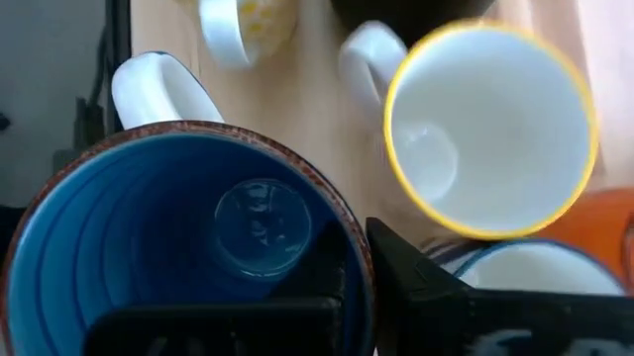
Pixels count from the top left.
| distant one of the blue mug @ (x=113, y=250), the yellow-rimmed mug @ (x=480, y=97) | yellow-rimmed mug |
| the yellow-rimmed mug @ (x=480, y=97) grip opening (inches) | 3.3 |
